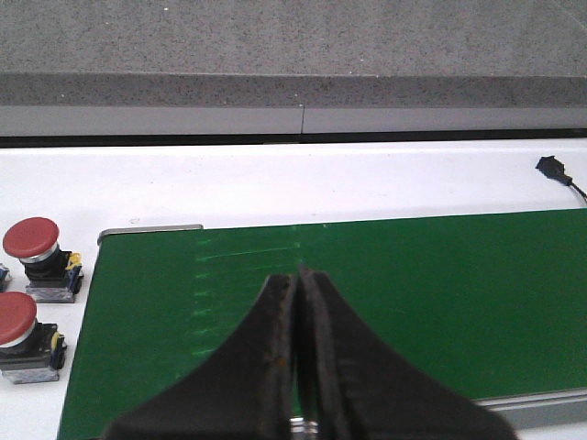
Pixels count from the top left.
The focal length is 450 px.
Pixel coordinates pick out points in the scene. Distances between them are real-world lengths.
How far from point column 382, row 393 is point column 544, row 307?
around 31.2 centimetres
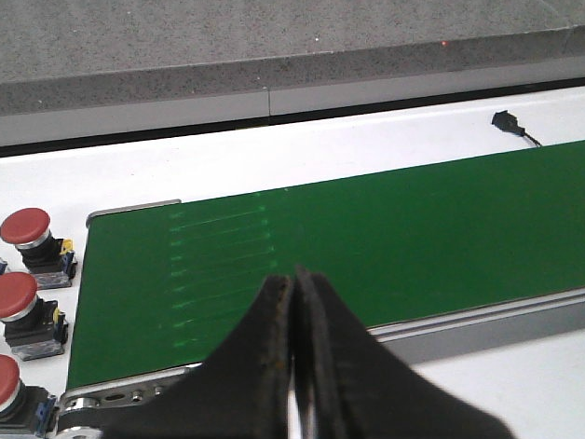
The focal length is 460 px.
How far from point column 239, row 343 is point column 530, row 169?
around 41.0 centimetres
